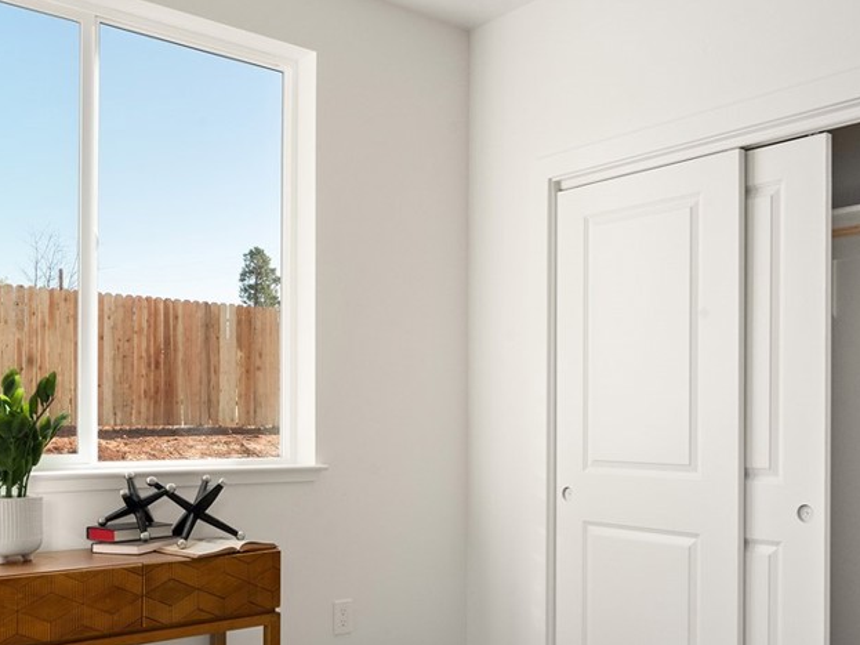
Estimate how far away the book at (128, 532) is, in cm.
278.9
